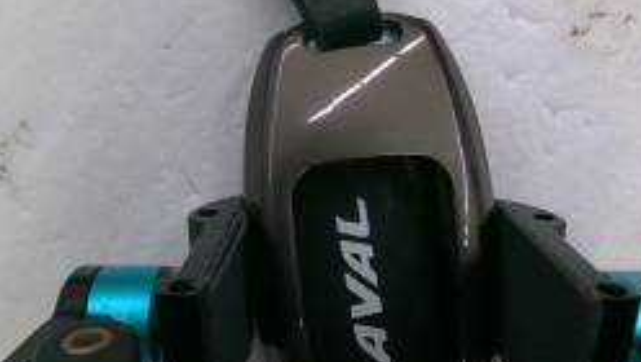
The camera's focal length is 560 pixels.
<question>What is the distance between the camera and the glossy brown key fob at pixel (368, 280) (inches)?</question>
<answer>roughly 3.2 inches</answer>
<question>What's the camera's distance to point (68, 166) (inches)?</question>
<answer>roughly 4.2 inches</answer>
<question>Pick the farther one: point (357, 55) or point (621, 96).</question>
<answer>point (621, 96)</answer>
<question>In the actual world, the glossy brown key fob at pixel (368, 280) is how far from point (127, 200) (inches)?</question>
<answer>roughly 2.0 inches</answer>
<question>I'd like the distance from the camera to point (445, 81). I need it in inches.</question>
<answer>roughly 3.2 inches</answer>
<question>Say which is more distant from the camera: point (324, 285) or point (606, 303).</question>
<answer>point (324, 285)</answer>
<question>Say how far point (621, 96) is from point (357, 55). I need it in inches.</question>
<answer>roughly 2.2 inches</answer>
